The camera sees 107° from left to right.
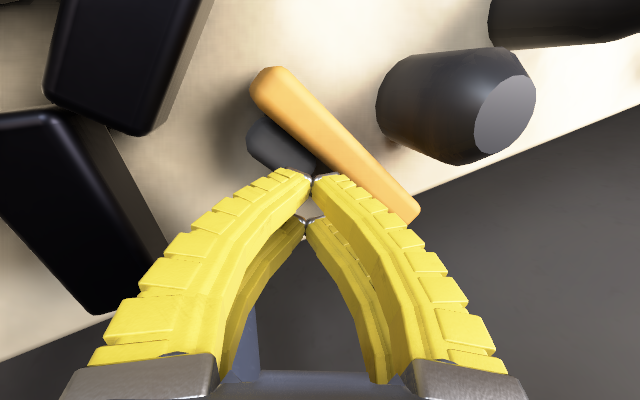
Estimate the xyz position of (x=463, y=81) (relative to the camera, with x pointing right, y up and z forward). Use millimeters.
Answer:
(82, 68, 138)

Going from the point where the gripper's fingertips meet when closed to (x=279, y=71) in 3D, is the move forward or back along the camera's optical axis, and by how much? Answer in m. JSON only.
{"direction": "back", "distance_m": 0.023}

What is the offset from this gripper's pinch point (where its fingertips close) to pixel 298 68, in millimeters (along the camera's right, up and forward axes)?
(-9, 100, 31)

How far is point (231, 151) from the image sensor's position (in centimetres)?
19.0

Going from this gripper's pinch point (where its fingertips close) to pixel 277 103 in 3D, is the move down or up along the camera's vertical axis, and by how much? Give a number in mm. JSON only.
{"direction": "up", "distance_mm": 55}

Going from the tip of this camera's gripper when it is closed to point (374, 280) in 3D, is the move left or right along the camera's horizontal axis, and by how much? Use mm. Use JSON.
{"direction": "right", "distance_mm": 28}

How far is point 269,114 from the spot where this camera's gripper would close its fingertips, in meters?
0.056

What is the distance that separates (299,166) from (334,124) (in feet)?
0.120

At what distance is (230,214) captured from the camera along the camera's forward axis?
93 mm

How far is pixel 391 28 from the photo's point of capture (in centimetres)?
18.5

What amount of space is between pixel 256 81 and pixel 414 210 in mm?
150

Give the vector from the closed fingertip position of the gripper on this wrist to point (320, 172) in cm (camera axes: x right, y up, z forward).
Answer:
(0.8, 2.8, 7.5)

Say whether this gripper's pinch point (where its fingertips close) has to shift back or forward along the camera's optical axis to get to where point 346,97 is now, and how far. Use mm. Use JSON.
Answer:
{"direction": "forward", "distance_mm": 52}

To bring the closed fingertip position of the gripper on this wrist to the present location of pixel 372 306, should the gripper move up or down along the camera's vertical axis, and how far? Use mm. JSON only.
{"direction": "down", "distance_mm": 43}

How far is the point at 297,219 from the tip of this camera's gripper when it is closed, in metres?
0.011

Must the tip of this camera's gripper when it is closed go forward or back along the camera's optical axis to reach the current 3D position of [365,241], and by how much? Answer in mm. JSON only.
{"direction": "back", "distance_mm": 51}

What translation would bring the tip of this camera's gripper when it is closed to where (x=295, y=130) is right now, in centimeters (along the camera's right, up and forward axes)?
(-0.7, 4.3, -0.8)

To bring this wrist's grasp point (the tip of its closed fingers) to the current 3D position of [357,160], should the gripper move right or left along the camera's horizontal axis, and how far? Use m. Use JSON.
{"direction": "right", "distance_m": 0.032}

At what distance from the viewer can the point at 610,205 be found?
0.933m

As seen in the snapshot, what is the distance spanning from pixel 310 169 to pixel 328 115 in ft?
0.130
